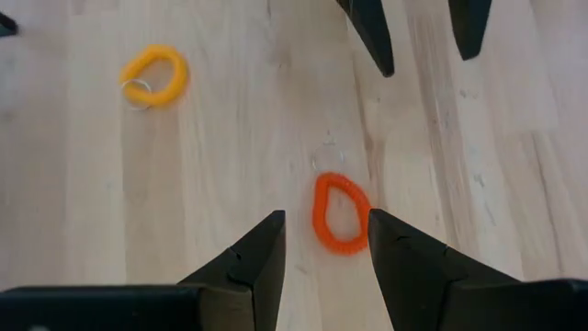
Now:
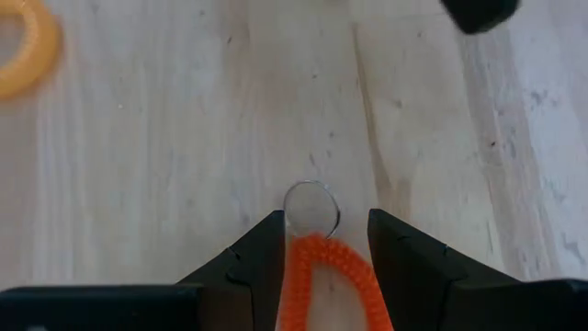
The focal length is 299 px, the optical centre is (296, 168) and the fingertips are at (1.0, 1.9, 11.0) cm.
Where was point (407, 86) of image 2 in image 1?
[384, 88]
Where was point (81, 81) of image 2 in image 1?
[199, 95]
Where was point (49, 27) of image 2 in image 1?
[182, 64]
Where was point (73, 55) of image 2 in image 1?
[194, 81]
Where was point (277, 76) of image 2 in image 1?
[307, 86]
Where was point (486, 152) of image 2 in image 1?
[431, 126]
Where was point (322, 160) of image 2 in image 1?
[334, 132]
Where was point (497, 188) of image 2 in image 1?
[436, 147]
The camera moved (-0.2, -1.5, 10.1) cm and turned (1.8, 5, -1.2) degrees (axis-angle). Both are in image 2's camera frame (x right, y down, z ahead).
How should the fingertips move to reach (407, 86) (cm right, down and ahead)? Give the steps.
Match in image 1: (384, 88)
Lens distortion: small
Corrected for the turn = (384, 88) rotated by (-1.8, -5, 1.2) degrees = (357, 101)
Shift in x = 357 - 407 = -50 px
Pixels from centre = 357 - 296 = 61 px
Depth = (focal length * move right - pixels from centre * move ahead) / shift = (299 * (-0.2) - 61 * 10.1) / (-50) = (-59.8 - 616.1) / (-50) = -675.9 / (-50) = 13.5 cm
Right of the camera = (x - centre x) * depth / focal length = (407 - 296) * 13.5 / 299 = 5.0 cm
Down from the camera = (y - centre y) * depth / focal length = (86 - 168) * 13.5 / 299 = -3.7 cm
Offset = (right, down, depth) - fingertips = (5.0, -3.7, 13.5) - (1.0, 1.9, 11.0) = (4.0, -5.6, 2.5) cm
Would closing now pinch that exact spot? no
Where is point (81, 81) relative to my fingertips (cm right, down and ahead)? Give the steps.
Match in image 1: (199, 95)
Lens distortion: small
Corrected for the turn = (199, 95) rotated by (-1.8, -5, 1.2) degrees = (172, 100)
Shift in x = 172 - 81 = 91 px
Pixels from centre = 172 - 296 = -124 px
Depth = (focal length * move right - pixels from centre * move ahead) / shift = (299 * (-0.2) - (-124) * 10.1) / 91 = (-59.8 - (-1252.4)) / 91 = 1192.6 / 91 = 13.1 cm
Right of the camera ~ -9.6 cm
Down from the camera ~ -3.9 cm
Offset = (right, down, depth) - fingertips = (-9.6, -3.9, 13.1) - (1.0, 1.9, 11.0) = (-10.6, -5.8, 2.1) cm
Would closing now pinch that exact spot? no
